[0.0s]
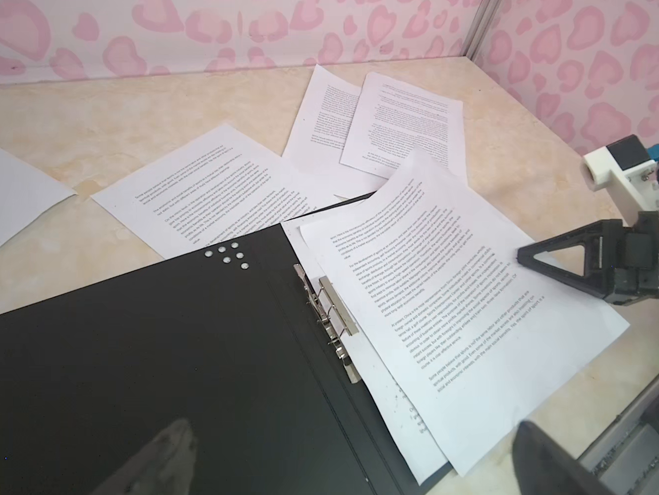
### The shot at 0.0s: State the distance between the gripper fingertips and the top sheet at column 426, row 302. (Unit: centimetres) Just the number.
31.3

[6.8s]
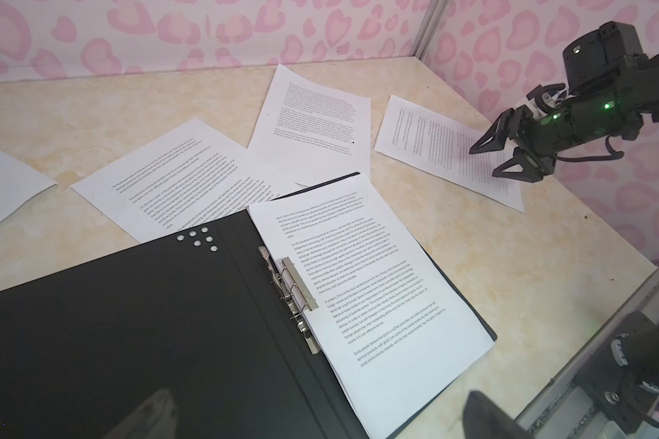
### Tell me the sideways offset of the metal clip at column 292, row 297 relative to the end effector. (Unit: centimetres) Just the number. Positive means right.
-2.5

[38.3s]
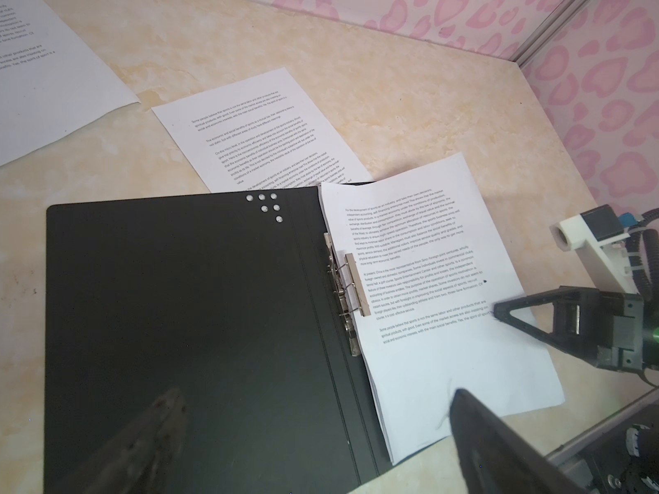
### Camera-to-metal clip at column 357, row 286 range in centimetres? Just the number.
30.5

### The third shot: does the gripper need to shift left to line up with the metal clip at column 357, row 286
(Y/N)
N

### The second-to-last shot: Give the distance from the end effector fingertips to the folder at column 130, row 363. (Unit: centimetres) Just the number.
26.7

